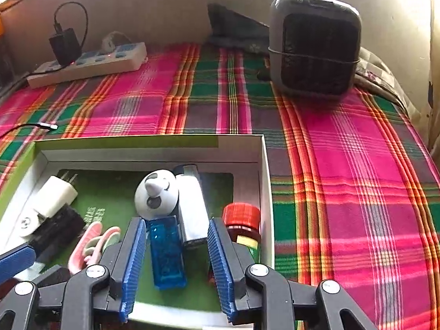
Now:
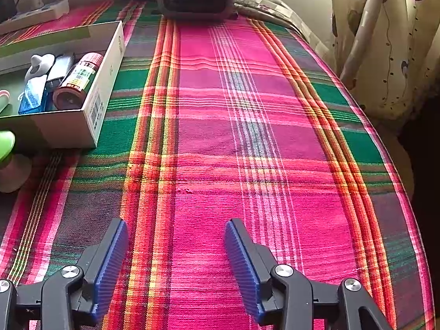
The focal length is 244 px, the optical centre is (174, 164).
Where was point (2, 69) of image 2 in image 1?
[87, 164]
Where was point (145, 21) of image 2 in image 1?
[257, 96]
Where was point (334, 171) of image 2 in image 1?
[432, 319]
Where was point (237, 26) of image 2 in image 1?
[354, 108]
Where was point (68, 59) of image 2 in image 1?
[196, 187]
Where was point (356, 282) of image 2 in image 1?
on the gripper
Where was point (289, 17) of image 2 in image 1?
[394, 88]
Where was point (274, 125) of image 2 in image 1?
[403, 281]
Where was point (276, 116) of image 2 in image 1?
[406, 268]
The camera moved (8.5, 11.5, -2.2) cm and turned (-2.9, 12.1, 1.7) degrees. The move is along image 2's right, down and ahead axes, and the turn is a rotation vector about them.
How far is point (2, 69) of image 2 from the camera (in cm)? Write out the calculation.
Same point in image 1: (87, 164)
Lens distortion: too large to triangulate
Depth ≈ 24.3 cm
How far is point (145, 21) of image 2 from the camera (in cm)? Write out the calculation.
Same point in image 1: (257, 96)
Lens distortion: too large to triangulate
Depth ≈ 32.2 cm
